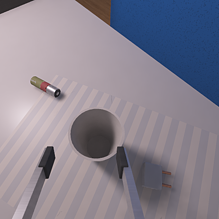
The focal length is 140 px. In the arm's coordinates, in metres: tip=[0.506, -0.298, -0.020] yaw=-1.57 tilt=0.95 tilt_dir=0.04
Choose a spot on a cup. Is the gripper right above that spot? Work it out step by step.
Cup: at (96, 133)
Going straight down, the gripper lands at: (88, 157)
Offset right in the image ≈ 0.006 m
Offset up in the image ≈ 0.051 m
Image right, in the arm's axes = (cos(yaw), sin(yaw)) = (cos(-1.57), sin(-1.57)) = (0.001, -1.000)
Image up, in the arm's axes = (-sin(yaw), cos(yaw)) = (1.000, 0.001)
Move = offset right * image right + offset up * image up = 0.006 * (0.001, -1.000) + 0.051 * (1.000, 0.001) = (0.051, -0.006) m
Target = tip + move = (0.506, -0.298) + (0.051, -0.006) = (0.557, -0.304) m
Length of the move = sqrt(0.051^2 + (-0.006)^2) = 0.051 m
Lined up (within 0.02 m)? 0.051 >= 0.02, so no
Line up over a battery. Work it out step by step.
Battery: at (45, 87)
Going straight down, the gripper lands at: (88, 157)
Offset right in the image ≈ -0.103 m
Offset up in the image ≈ 0.155 m
Image right, in the arm's axes = (cos(yaw), sin(yaw)) = (cos(-1.57), sin(-1.57)) = (0.001, -1.000)
Image up, in the arm's axes = (-sin(yaw), cos(yaw)) = (1.000, 0.001)
Move = offset right * image right + offset up * image up = -0.103 * (0.001, -1.000) + 0.155 * (1.000, 0.001) = (0.155, 0.103) m
Target = tip + move = (0.506, -0.298) + (0.155, 0.103) = (0.661, -0.195) m
Length of the move = sqrt(0.155^2 + 0.103^2) = 0.186 m
Lined up before the move (within 0.02 m)? 0.186 >= 0.02, so no
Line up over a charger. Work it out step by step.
Charger: at (153, 176)
Going straight down, the gripper lands at: (88, 157)
Offset right in the image ≈ 0.095 m
Offset up in the image ≈ -0.019 m
Image right, in the arm's axes = (cos(yaw), sin(yaw)) = (cos(-1.57), sin(-1.57)) = (0.001, -1.000)
Image up, in the arm's axes = (-sin(yaw), cos(yaw)) = (1.000, 0.001)
Move = offset right * image right + offset up * image up = 0.095 * (0.001, -1.000) + (-0.019) * (1.000, 0.001) = (-0.019, -0.095) m
Target = tip + move = (0.506, -0.298) + (-0.019, -0.095) = (0.487, -0.393) m
Length of the move = sqrt((-0.019)^2 + (-0.095)^2) = 0.097 m
Lined up before the move (within 0.02 m)? 0.097 >= 0.02, so no
